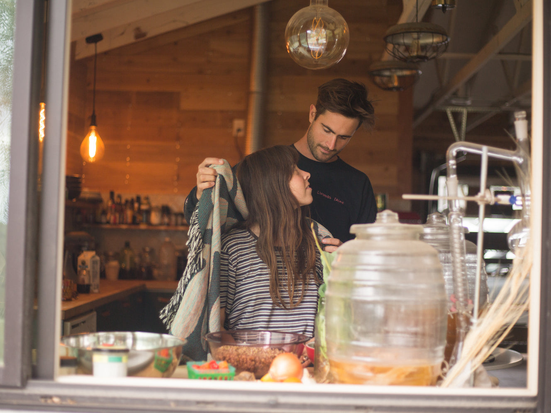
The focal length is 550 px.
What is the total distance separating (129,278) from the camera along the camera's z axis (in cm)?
502

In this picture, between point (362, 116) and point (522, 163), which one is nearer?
point (522, 163)

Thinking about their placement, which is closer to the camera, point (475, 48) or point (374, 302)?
point (374, 302)

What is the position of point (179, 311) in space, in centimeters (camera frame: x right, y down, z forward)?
(-28, 30, 160)

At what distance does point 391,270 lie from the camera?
3.37 ft

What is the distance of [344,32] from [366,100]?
359 millimetres

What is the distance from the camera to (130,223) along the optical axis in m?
5.07

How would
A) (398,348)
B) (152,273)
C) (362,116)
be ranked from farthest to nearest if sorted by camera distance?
(152,273) → (362,116) → (398,348)

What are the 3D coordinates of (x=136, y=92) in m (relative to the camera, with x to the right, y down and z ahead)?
(-1.32, -1.08, 5.25)

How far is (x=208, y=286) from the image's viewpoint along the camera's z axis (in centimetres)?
166

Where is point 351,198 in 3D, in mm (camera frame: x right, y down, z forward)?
(367, -39, 2661)

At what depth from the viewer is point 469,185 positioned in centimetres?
1018

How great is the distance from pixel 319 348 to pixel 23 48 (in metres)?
0.86

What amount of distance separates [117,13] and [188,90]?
1.08 m

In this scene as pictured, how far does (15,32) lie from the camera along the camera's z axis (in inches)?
42.6

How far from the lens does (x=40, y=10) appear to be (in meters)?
1.09

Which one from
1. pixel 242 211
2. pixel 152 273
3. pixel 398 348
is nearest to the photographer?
pixel 398 348

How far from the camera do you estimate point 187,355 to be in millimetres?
1626

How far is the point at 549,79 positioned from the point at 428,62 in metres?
5.86

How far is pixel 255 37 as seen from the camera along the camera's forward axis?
198 inches

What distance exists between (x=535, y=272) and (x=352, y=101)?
1.55 metres

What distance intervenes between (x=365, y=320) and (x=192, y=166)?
14.0ft
